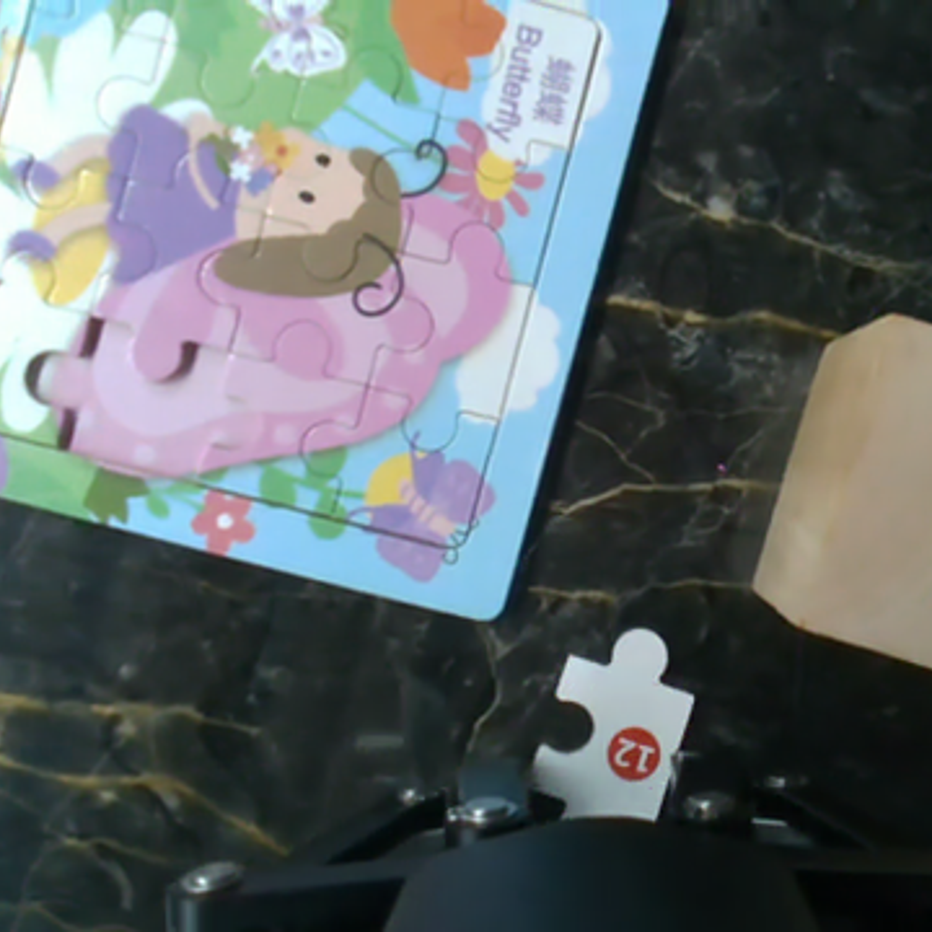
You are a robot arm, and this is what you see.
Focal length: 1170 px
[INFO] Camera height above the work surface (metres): 0.264
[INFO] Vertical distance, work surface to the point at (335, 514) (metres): 0.000
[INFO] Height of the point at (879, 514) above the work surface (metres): 0.060
